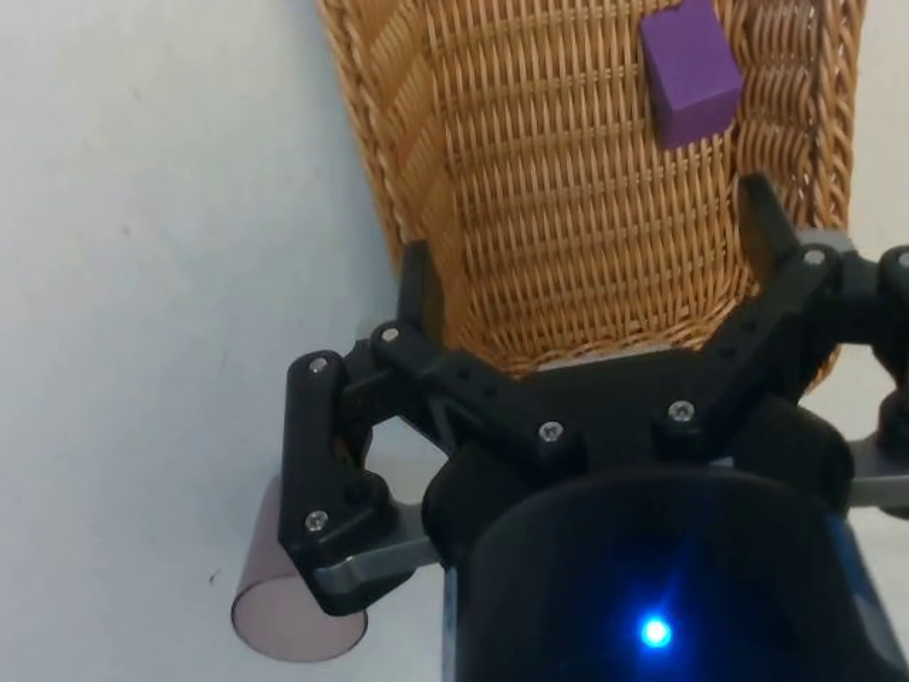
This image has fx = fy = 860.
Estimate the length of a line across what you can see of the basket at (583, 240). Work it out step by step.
Actual size ≈ 19.1 cm
Opposite edges: (372, 187), (848, 187)
Size in pixels = 848 - 372 = 476 px
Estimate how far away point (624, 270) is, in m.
0.423
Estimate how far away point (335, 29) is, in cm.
30.2
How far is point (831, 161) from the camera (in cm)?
34.1
